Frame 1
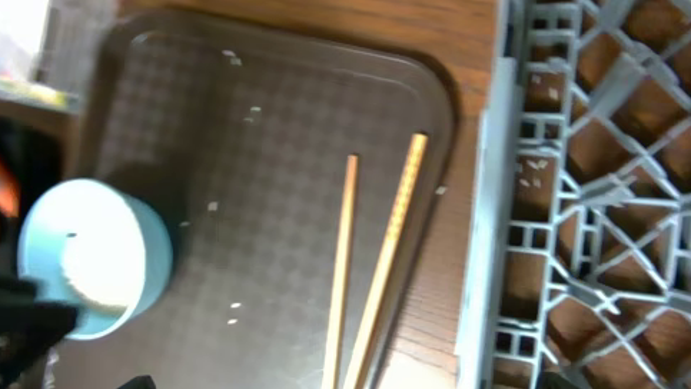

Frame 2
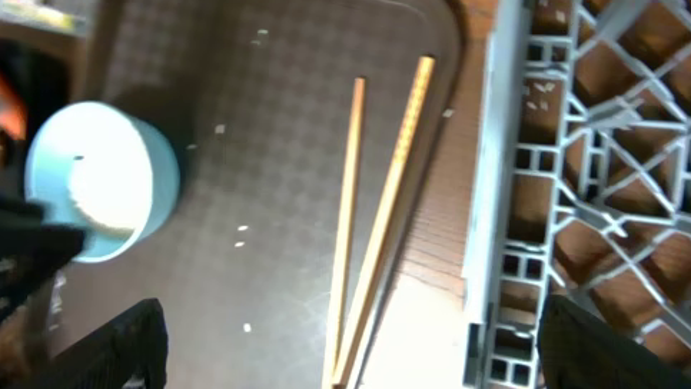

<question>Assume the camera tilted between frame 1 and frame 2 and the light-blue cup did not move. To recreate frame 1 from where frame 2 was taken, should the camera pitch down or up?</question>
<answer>Up</answer>
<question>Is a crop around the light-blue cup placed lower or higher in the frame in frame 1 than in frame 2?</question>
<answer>Lower</answer>
